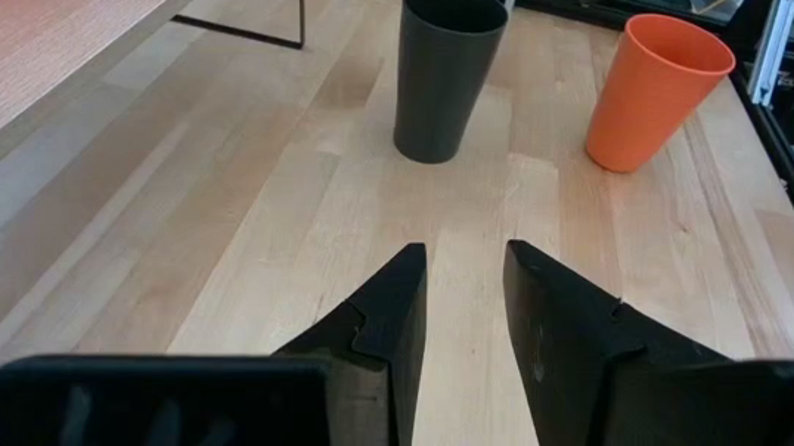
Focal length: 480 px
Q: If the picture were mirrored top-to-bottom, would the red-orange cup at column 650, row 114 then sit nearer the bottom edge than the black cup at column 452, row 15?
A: No
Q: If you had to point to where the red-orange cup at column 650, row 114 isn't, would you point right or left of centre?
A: Left
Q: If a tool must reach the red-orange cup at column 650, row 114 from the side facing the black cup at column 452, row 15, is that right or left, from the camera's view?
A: Left
